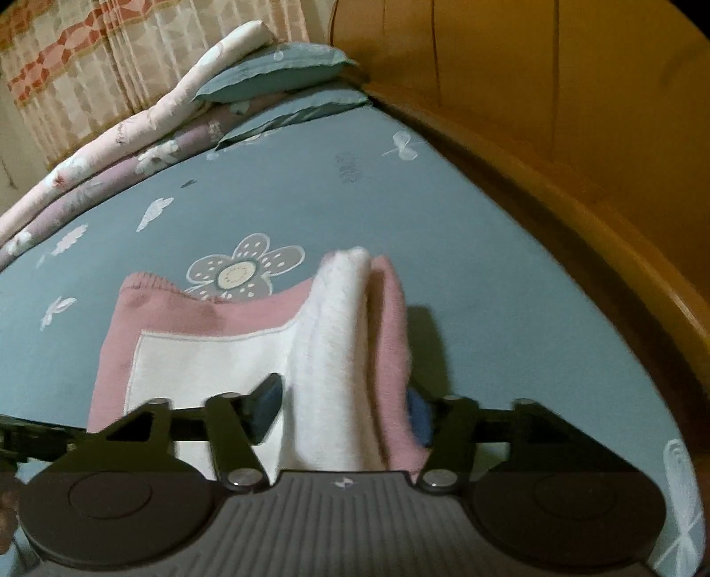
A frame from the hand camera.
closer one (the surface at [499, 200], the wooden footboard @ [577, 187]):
the wooden footboard @ [577, 187]
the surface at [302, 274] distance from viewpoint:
318 mm
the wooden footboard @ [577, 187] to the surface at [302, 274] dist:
263 mm
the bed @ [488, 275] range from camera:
264 mm
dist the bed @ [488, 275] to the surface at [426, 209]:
122 mm
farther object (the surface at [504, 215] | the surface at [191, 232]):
the surface at [191, 232]
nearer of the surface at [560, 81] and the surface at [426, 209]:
the surface at [560, 81]
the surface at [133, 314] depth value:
195 mm
